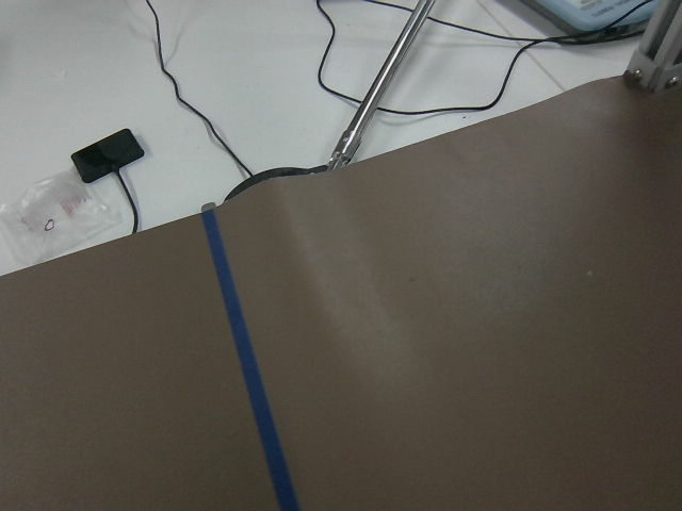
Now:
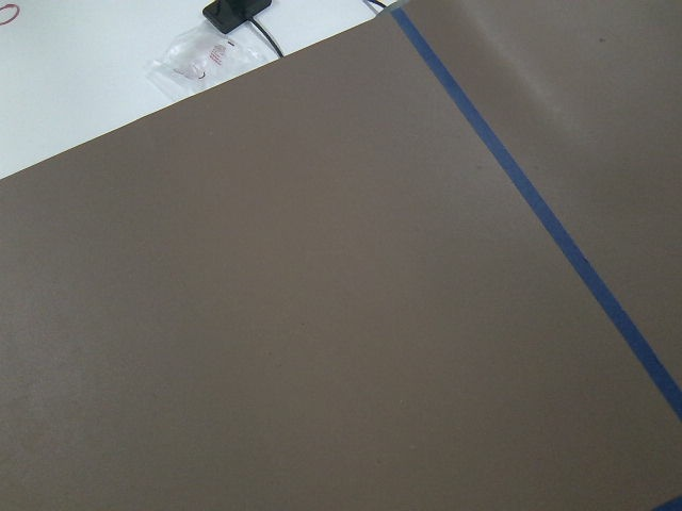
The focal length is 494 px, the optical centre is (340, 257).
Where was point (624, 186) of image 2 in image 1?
[391, 491]
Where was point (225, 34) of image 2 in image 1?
[87, 183]
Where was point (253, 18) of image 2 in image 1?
[119, 170]
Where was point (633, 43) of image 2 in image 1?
[445, 288]
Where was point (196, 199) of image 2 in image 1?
out of view
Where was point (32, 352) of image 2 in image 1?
out of view
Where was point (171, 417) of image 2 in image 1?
out of view
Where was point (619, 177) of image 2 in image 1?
[388, 475]
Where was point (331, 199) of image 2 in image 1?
[57, 456]
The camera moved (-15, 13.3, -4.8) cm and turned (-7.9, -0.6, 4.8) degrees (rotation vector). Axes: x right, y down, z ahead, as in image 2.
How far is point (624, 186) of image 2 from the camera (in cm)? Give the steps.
Same point in image 1: (391, 491)
Lens distortion: small
Without the rotation = (391, 491) rotated by (7.9, 0.6, -4.8) degrees = (409, 408)
Disparity in y = 408 - 186 = 222 px
Pixels from centre = 408 - 257 = 151 px
Depth = (focal length · move down - pixels from centre · move ahead) / disparity = (494 · 13.3 - 151 · (-4.8)) / 222 = (6570.2 - (-724.8)) / 222 = 7295 / 222 = 32.9 cm
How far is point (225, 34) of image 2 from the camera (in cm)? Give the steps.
Same point in image 1: (87, 183)
Lens distortion: small
Without the rotation = (87, 183) rotated by (7.9, 0.6, -4.8) degrees = (78, 134)
Disparity in x = 78 - 225 = -147 px
Pixels from centre = 78 - 340 = -262 px
Depth = (focal length · move right - pixels from centre · move ahead) / disparity = (494 · (-15) - (-262) · (-4.8)) / (-147) = (-7410 - 1257.6) / (-147) = -8667.6 / (-147) = 59.0 cm
